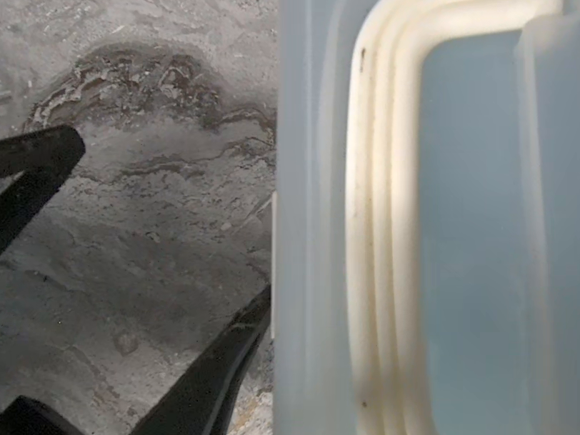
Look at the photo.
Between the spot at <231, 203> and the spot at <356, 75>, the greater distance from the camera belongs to the spot at <231, 203>.
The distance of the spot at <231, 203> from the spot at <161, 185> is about 4.3 cm.
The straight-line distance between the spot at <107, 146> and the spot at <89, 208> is 3.4 cm.
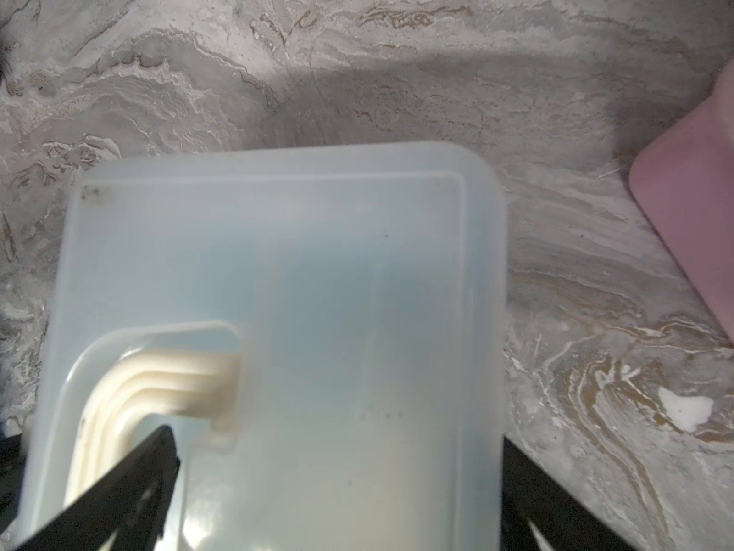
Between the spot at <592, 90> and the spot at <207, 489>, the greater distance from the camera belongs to the spot at <592, 90>.
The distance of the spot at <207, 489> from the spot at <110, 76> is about 32.8 cm.
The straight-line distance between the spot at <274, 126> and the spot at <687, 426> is 28.4 cm.
